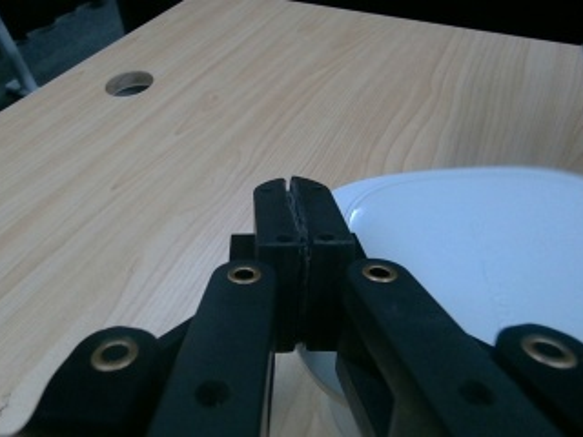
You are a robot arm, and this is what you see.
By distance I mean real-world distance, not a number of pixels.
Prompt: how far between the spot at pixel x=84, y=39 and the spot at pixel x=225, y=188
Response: about 2231 millimeters

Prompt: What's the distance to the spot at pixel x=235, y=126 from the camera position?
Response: about 342 millimeters

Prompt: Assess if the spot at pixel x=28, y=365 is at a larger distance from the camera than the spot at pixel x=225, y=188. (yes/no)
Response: no

